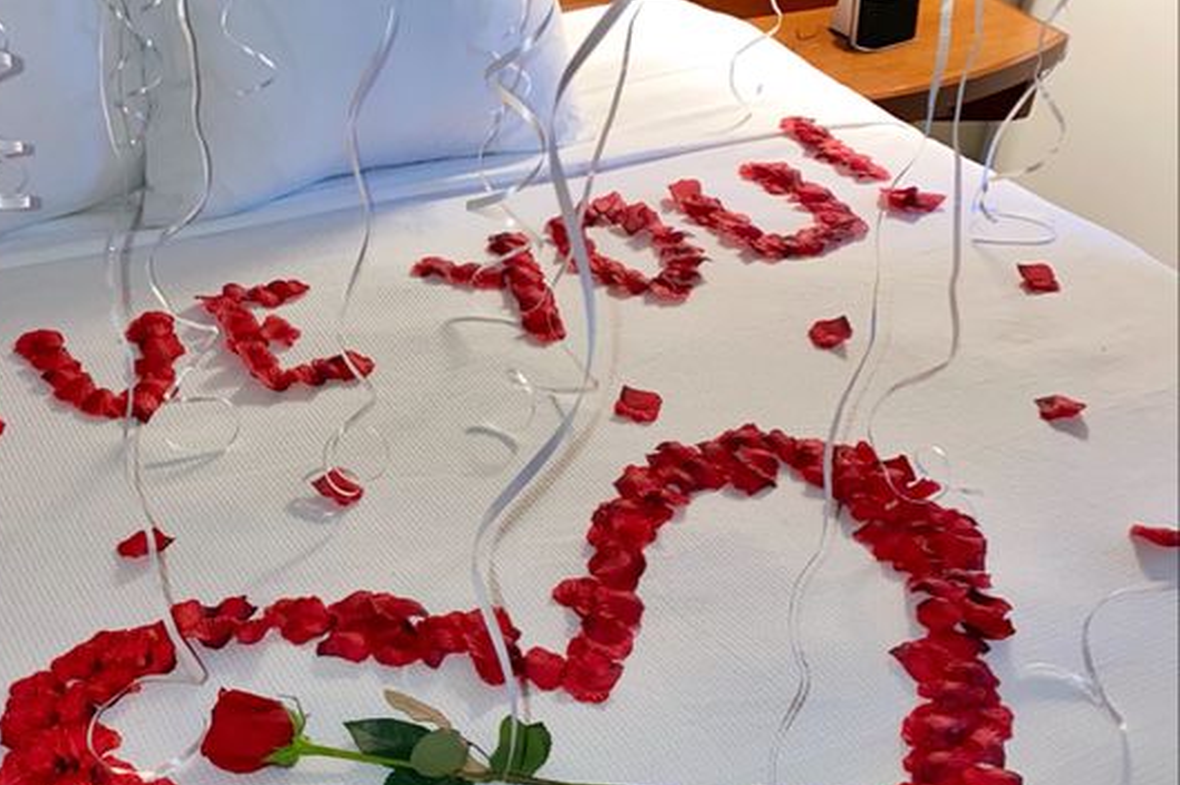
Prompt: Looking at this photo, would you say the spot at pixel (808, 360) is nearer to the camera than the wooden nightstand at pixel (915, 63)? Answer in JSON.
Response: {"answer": true}

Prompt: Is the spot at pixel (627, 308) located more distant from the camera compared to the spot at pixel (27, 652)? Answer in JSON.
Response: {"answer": true}

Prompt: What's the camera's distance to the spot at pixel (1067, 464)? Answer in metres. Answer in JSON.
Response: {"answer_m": 2.2}

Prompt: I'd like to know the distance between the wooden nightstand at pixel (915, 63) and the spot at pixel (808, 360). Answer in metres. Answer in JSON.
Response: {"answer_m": 1.0}

